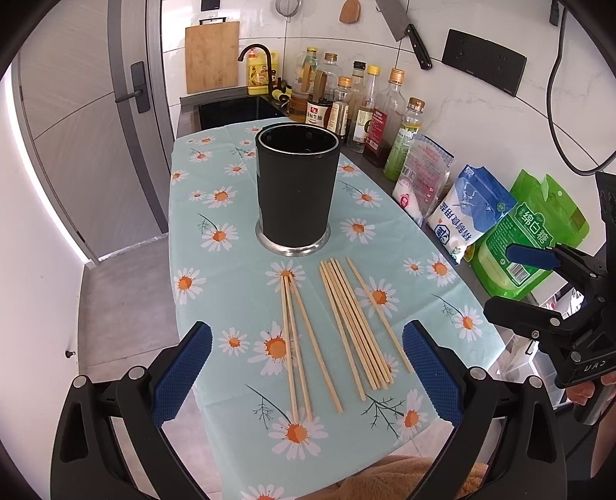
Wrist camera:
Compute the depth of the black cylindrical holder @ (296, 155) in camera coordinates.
roughly 0.234 m
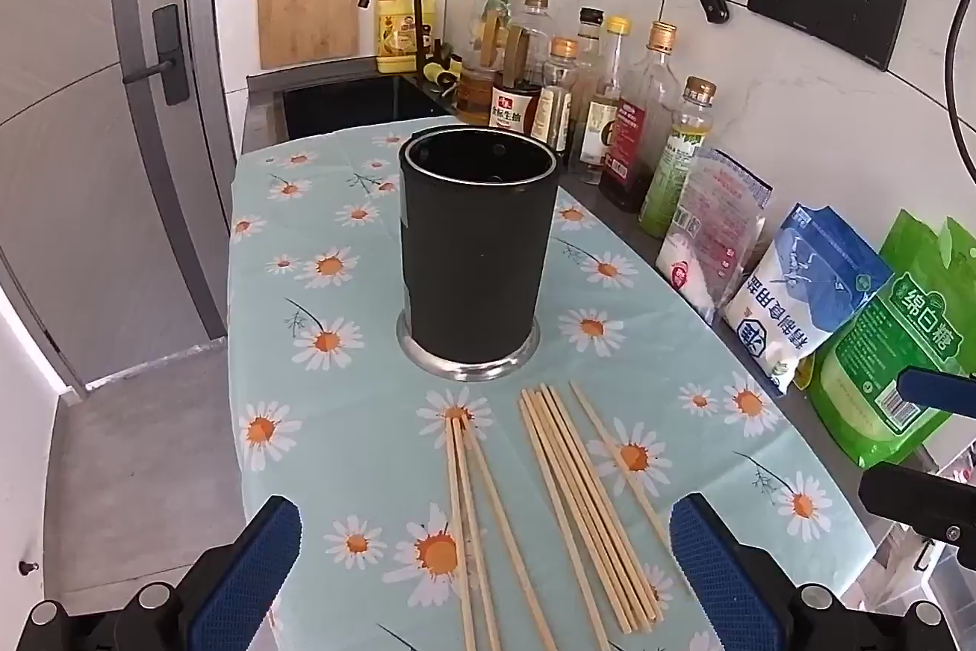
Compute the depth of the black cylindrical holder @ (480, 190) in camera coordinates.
roughly 0.246 m
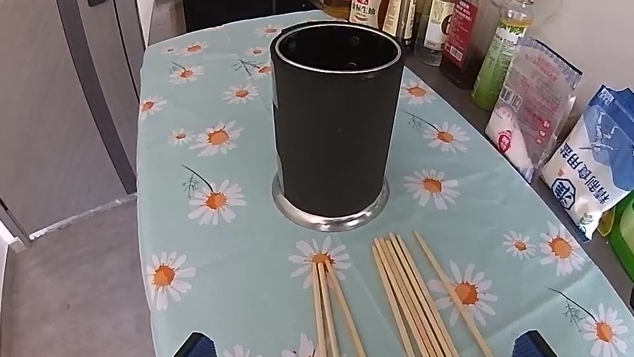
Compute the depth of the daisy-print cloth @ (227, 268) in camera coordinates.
roughly 0.313 m
